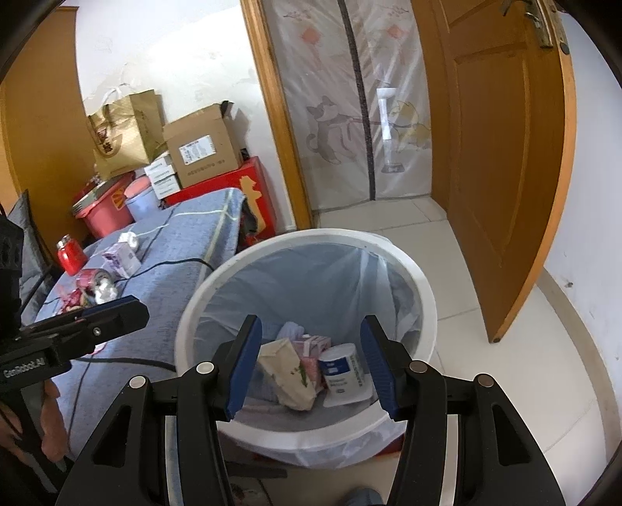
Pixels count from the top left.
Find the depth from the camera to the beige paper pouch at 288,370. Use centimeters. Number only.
26.2
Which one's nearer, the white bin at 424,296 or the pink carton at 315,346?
white bin
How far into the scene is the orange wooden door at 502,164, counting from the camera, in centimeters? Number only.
47.4
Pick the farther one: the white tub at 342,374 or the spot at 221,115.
spot at 221,115
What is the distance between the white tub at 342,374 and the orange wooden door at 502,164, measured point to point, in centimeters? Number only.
69.3
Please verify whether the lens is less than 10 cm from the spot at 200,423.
Yes
